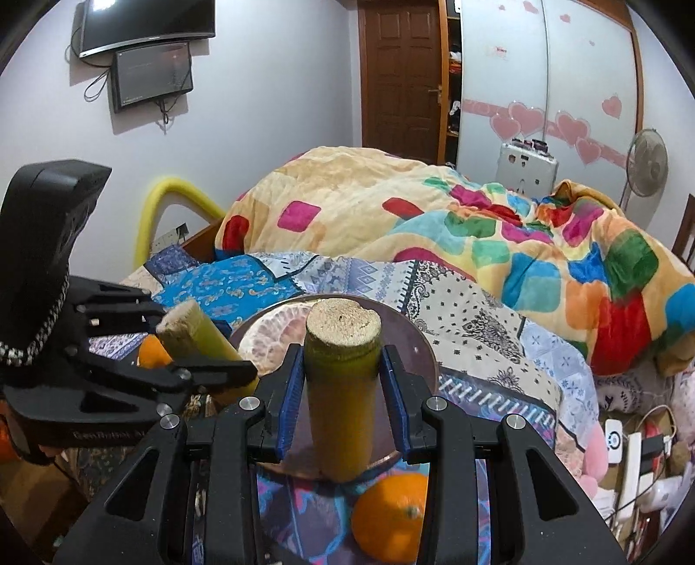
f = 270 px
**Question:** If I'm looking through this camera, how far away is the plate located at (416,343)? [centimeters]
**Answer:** roughly 23.8 centimeters

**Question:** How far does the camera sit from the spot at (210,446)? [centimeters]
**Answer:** roughly 6.1 centimeters

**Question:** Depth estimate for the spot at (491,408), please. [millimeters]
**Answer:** roughly 191 millimeters

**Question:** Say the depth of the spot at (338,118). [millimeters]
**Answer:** roughly 2166 millimeters

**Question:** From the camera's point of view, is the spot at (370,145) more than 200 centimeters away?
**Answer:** yes

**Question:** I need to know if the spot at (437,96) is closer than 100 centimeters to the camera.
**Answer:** no

